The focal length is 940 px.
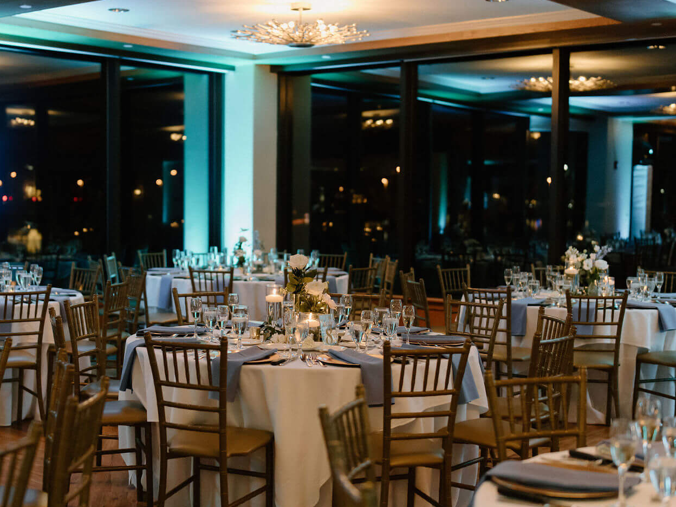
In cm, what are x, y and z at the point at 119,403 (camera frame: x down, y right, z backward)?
(86, -124, -531)

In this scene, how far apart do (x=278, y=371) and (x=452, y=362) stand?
0.88m

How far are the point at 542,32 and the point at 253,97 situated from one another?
395 cm

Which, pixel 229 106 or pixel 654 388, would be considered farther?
pixel 229 106

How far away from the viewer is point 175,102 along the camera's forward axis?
12.4 m

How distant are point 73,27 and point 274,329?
239 inches

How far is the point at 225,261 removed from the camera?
10.8 metres

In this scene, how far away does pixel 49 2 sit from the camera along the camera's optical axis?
8.28 m

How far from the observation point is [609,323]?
7149 mm

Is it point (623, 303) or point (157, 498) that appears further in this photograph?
point (623, 303)

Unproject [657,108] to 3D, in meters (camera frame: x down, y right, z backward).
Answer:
(-1.54, 3.37, -10.37)

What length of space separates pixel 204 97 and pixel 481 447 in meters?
8.55

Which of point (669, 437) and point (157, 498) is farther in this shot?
point (157, 498)

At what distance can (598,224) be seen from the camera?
35.1 feet

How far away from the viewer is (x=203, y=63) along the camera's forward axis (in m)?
12.2

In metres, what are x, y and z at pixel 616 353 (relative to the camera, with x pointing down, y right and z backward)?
(0.76, 2.08, -7.34)

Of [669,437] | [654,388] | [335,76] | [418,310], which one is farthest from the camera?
[335,76]

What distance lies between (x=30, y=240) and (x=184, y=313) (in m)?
3.02

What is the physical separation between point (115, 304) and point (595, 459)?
5073mm

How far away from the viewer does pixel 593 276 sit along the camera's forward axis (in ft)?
26.7

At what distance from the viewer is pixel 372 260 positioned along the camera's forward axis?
11.4 m

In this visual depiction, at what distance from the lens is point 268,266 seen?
10553 mm

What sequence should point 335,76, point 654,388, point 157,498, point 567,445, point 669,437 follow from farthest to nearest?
1. point 335,76
2. point 654,388
3. point 567,445
4. point 157,498
5. point 669,437
